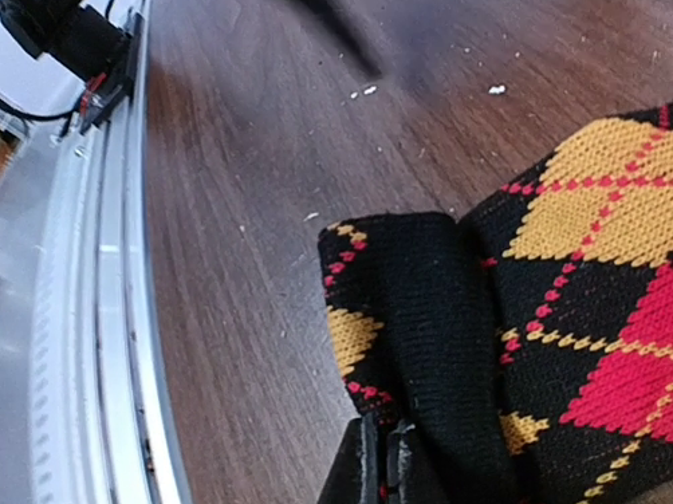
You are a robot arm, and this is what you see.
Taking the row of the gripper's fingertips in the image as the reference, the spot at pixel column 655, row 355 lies above it.
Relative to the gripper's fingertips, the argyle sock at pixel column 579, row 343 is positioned 0.039 metres to the right, 0.026 metres up and 0.001 metres forward.
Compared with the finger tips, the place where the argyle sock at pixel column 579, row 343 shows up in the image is higher.
